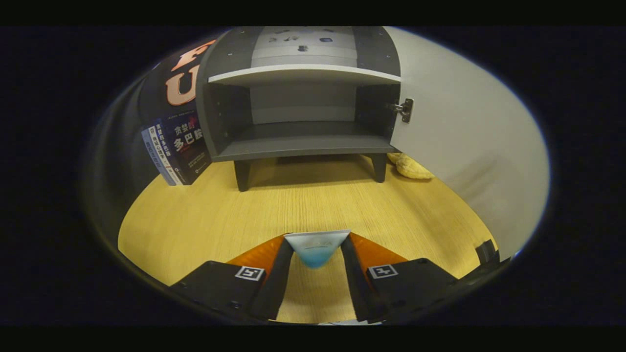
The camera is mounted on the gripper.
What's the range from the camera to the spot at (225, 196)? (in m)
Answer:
0.328 metres
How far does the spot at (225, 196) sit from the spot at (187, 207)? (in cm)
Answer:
11.2 centimetres
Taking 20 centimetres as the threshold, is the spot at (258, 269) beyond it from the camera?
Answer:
No
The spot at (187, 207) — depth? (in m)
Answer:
0.287 metres
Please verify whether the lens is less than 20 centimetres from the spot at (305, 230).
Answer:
No
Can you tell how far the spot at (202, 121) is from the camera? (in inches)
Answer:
8.3 inches
